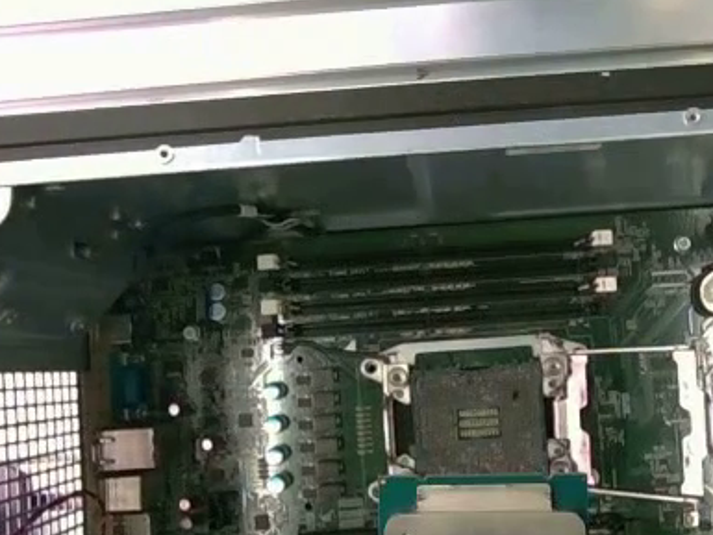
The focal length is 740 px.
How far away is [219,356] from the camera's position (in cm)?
34.5

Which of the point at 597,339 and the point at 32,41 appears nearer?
the point at 597,339

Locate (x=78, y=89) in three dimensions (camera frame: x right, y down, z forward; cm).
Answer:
(-14.0, -9.0, 39.6)

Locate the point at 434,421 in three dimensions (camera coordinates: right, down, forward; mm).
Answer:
(35, 69, 324)

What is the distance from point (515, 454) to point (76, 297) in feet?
0.62

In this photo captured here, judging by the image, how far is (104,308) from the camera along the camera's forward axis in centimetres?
30.1

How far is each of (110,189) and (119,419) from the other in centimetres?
11.6

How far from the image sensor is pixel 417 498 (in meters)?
0.16

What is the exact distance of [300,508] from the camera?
0.33 m

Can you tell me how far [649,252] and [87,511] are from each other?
26.5cm

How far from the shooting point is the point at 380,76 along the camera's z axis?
37.4 centimetres

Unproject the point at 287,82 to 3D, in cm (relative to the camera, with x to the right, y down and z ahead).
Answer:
(-3.3, -9.3, 38.1)

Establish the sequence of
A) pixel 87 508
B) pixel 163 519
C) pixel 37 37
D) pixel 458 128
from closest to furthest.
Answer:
1. pixel 458 128
2. pixel 87 508
3. pixel 163 519
4. pixel 37 37

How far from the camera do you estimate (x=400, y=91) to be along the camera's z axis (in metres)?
0.19

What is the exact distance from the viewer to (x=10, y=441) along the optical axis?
0.869 feet

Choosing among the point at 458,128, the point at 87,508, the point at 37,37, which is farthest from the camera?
the point at 37,37

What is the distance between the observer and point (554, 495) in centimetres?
16.2

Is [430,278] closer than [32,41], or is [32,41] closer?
[430,278]

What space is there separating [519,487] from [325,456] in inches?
7.10

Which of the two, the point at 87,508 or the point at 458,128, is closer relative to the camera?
the point at 458,128

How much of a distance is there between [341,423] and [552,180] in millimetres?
144

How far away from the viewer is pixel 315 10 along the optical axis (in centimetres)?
38.5

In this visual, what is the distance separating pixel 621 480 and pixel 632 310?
0.252 ft
